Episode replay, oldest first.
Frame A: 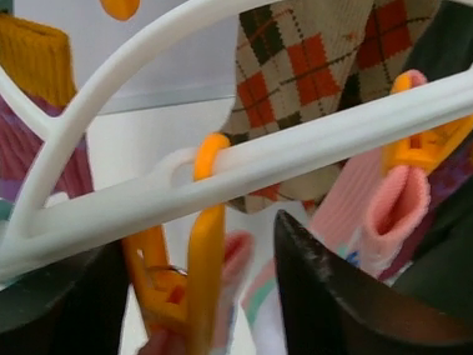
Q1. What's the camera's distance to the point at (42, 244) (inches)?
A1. 3.7 inches

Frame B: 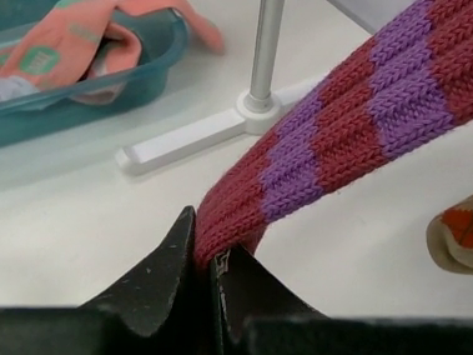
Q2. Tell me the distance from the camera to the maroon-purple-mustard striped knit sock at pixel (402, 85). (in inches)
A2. 3.3 inches

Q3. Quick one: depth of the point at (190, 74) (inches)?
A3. 26.3 inches

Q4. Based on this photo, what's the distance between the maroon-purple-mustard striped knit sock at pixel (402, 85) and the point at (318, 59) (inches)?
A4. 25.5 inches

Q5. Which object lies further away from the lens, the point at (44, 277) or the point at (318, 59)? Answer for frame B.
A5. the point at (318, 59)

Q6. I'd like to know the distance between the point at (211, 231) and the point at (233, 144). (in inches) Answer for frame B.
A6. 19.2 inches

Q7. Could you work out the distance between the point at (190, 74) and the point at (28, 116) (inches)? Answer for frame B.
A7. 8.9 inches

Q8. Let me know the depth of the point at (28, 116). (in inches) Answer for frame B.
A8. 21.4 inches

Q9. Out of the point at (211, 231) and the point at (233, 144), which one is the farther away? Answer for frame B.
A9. the point at (233, 144)

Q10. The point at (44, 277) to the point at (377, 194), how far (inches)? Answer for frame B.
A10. 14.5 inches

